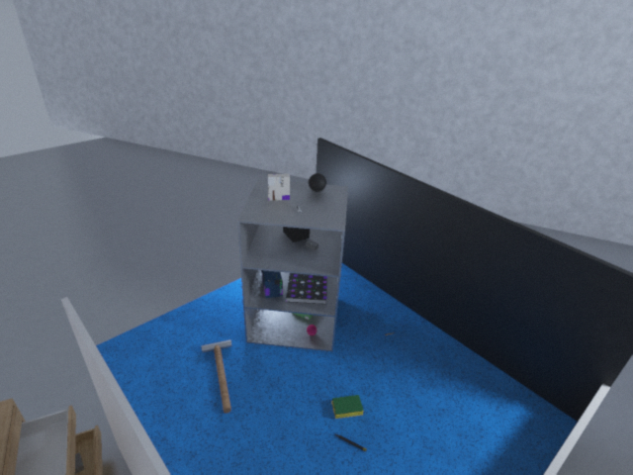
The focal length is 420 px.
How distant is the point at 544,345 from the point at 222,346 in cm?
114.0

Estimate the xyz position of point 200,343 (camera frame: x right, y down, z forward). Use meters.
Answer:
(-0.449, 0.411, 1.616)

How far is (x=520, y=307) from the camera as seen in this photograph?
1420 millimetres

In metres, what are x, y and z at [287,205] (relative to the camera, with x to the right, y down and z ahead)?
(-0.099, -0.109, 1.422)

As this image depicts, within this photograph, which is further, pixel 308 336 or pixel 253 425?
pixel 308 336

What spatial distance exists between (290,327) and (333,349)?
0.671 feet

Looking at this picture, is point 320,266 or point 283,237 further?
point 283,237

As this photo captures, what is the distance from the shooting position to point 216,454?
49.60 inches

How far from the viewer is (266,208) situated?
4.587 feet

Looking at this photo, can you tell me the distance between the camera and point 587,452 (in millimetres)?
2003

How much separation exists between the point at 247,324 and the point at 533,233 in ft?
3.428

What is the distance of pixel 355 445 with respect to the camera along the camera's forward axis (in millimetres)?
1295

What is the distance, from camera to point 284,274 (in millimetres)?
1692

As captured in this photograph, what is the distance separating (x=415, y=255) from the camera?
1701mm

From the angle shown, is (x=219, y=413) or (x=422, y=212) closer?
(x=219, y=413)

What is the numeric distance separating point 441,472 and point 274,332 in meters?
0.759

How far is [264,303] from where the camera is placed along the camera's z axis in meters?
1.546
